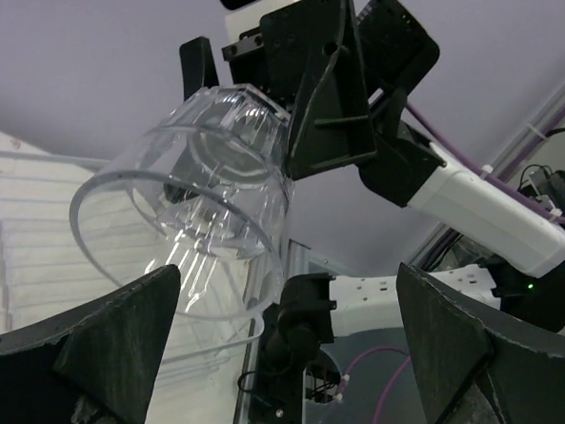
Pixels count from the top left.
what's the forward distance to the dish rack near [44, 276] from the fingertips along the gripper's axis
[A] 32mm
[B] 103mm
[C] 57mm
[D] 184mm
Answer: [D]
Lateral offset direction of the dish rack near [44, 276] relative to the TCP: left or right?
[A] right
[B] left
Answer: [B]
